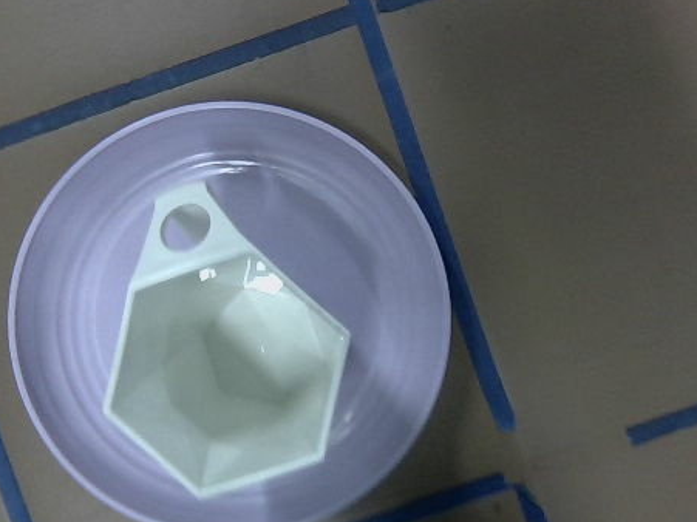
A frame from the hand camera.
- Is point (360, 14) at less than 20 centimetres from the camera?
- No.
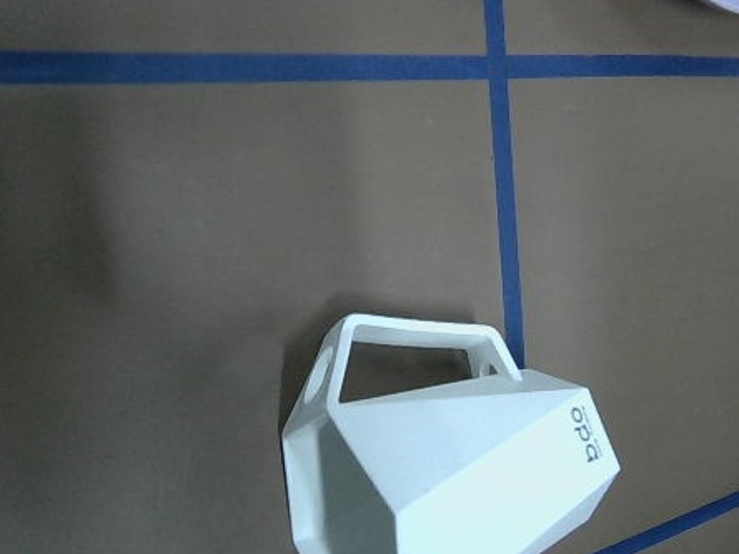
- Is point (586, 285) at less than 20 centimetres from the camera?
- No.
